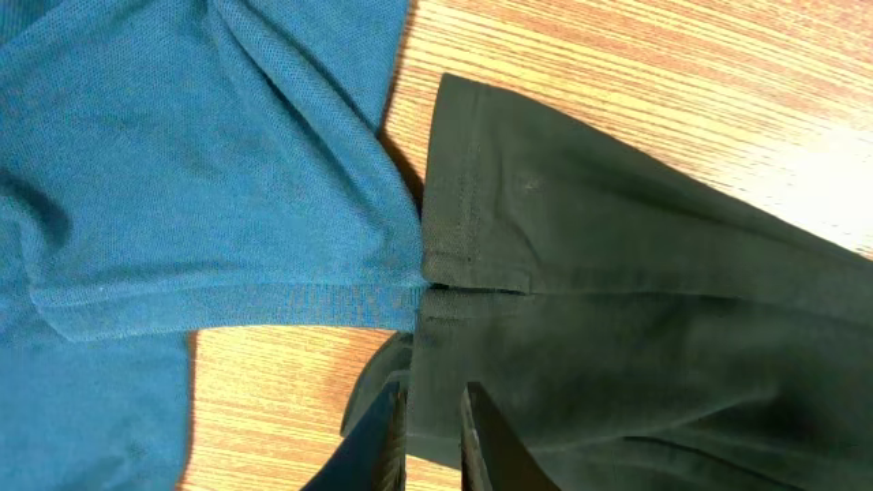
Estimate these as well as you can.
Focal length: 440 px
To put the bright blue soft T-shirt seen at (208, 210) at the black garment seen at (652, 319), which way in the frame must it move? Answer with up or down.
Down
From the camera's view, to reach the bright blue soft T-shirt seen at (208, 210), which way must the black garment seen at (652, 319) travel horizontally?
Left
Would the gripper fingertips overshoot the black garment seen at (652, 319) given a forward move of 5cm?
No
